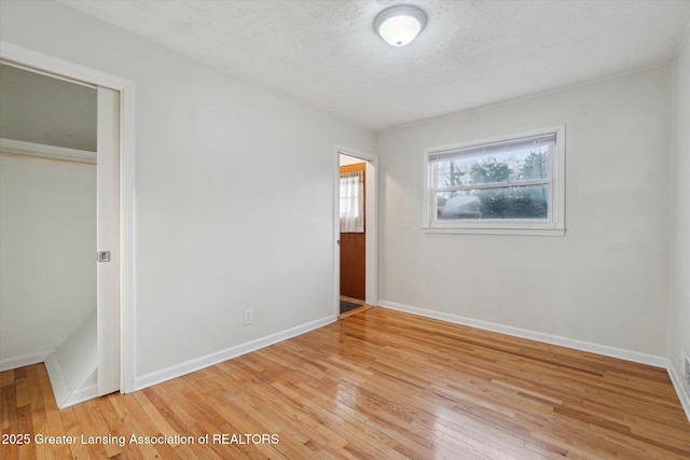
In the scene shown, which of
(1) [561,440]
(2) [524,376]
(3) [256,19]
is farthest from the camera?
(2) [524,376]

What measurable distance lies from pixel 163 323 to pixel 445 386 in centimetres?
216

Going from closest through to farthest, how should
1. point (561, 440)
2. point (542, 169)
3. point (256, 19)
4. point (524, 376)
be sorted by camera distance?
1. point (561, 440)
2. point (256, 19)
3. point (524, 376)
4. point (542, 169)

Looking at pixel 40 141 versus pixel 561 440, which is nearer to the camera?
pixel 561 440

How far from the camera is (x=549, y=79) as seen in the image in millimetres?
2775

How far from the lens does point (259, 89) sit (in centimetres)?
293

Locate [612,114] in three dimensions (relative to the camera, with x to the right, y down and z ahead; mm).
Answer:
(2399, -1033, 2734)

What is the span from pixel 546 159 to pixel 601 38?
118cm

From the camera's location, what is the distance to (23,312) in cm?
254

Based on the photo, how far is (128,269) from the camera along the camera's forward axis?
2.13 metres

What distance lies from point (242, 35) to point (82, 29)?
97 centimetres

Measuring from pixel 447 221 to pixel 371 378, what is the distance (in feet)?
7.20

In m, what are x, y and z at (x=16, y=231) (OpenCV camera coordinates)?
(-2.69, 0.01, 2.50)

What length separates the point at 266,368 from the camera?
2.51m

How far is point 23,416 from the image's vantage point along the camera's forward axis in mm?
1849

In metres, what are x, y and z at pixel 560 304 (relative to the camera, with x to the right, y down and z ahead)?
(2.12, 0.73, 3.01)

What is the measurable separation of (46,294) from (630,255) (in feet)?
16.7

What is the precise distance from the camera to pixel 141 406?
77.9 inches

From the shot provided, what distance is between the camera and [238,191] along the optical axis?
277 cm

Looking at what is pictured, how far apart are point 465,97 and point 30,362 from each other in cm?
464

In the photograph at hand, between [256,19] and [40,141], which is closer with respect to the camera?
[256,19]

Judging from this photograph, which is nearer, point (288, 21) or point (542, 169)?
point (288, 21)

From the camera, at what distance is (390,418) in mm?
1863
